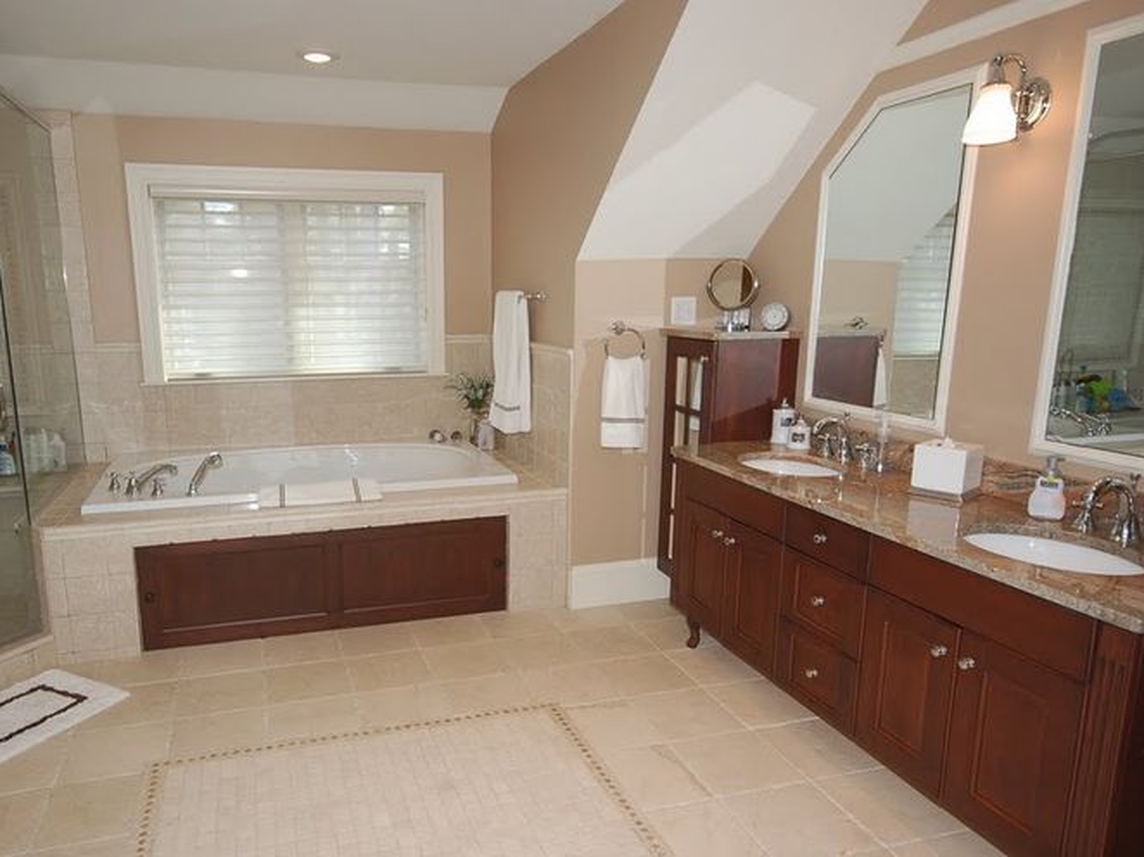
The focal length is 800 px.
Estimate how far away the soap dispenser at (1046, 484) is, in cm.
224.8
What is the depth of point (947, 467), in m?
2.490
